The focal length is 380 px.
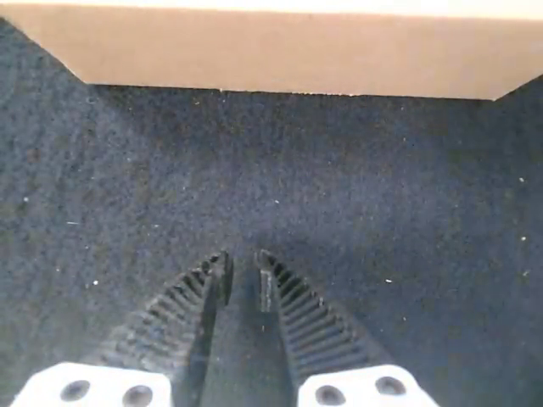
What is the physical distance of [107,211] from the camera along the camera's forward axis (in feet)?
0.515

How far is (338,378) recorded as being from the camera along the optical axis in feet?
0.253

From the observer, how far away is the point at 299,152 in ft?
0.534

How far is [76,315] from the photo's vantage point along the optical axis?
0.505ft

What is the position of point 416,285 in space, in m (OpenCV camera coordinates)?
(0.061, 0.035, 0.159)

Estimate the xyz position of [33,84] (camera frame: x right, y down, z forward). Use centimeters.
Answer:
(-9.6, -4.7, 15.8)

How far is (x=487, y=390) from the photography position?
0.155 metres

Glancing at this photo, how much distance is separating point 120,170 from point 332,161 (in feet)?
0.289

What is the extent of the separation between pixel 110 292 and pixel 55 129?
7.0 cm

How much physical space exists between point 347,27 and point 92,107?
0.349 feet

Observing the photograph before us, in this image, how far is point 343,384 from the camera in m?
0.076

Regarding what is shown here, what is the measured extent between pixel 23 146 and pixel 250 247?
0.331 ft

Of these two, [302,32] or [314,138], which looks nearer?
[302,32]

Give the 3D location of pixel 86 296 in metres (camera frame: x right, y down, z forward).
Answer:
(-0.072, 0.039, 0.155)

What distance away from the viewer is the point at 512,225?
16.2 centimetres

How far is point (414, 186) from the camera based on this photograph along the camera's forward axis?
16.2cm

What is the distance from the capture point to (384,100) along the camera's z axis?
0.540ft

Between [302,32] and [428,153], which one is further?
[428,153]

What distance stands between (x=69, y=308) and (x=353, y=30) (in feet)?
0.476

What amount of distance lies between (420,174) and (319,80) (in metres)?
0.058

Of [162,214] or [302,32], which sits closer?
[302,32]
